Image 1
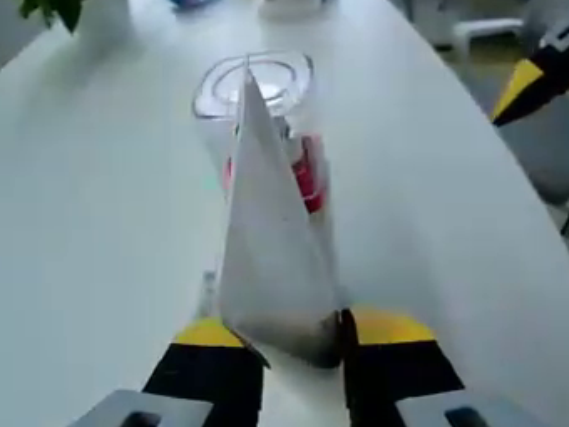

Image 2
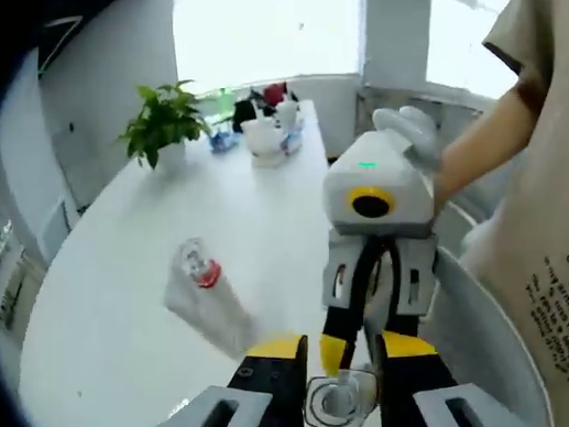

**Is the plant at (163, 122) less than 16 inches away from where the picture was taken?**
No

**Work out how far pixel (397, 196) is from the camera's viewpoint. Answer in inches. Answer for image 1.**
Roughly 11.1 inches

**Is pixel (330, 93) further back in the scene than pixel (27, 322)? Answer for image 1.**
Yes

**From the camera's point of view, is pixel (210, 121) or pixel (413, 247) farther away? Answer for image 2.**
Pixel (210, 121)

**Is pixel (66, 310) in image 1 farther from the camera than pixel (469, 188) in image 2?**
No

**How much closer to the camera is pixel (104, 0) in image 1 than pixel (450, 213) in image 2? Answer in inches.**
16.8 inches

